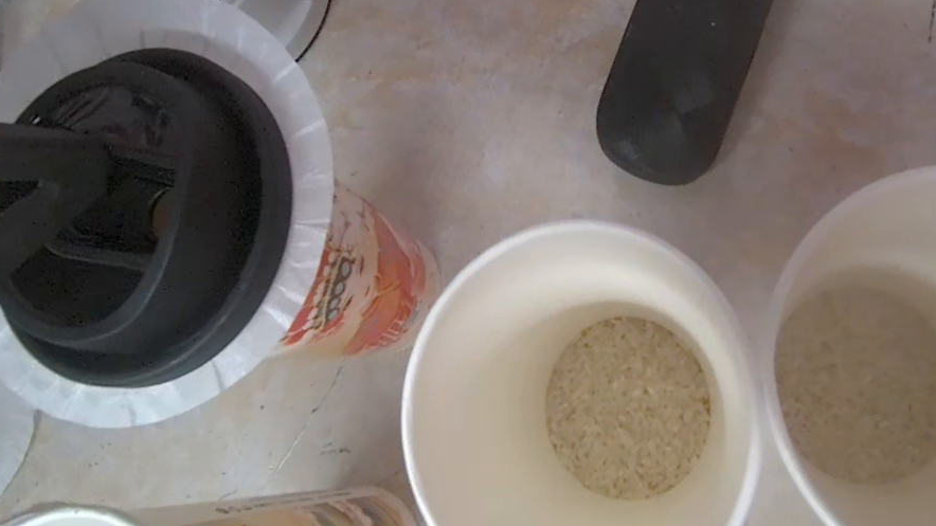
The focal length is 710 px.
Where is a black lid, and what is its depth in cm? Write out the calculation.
Location: (190, 231)
Opposite edges: (127, 389), (168, 50)
Span in the image = sqrt((168 - 127)^2 + (389 - 50)^2) = 341 px
Real span: about 8.9 cm
Distance = focal length * real span / span in the image = 710 * 8.9 / 341 = 18.5 cm
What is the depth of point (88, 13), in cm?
21.5
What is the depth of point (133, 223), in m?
0.188
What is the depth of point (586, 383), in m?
0.290
